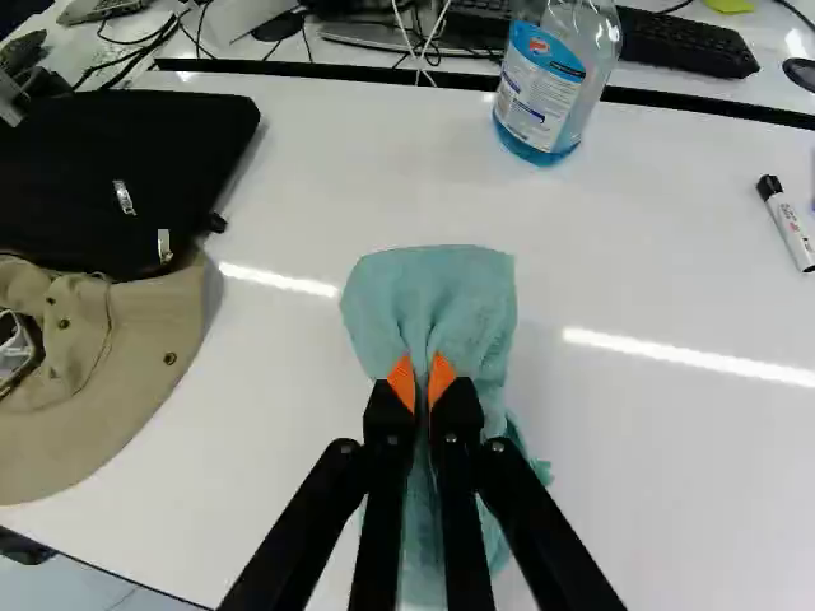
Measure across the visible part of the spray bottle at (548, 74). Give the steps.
Real size ≈ 10.4 cm
Edge pixels: (502, 65), (605, 85)
Apparent size = √((605 − 502)² + (85 − 65)²) = 105 px
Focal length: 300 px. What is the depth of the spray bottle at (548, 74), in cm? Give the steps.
Depth = focal length × real size / apparent size = 300 × 10.4 / 105 = 29.7 cm
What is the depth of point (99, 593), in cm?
82.8
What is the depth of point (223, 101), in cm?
37.1
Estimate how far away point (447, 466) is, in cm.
11.3
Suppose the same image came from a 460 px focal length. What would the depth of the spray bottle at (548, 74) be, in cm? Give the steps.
Depth = focal length × real size / apparent size = 460 × 10.4 / 105 = 45.6 cm
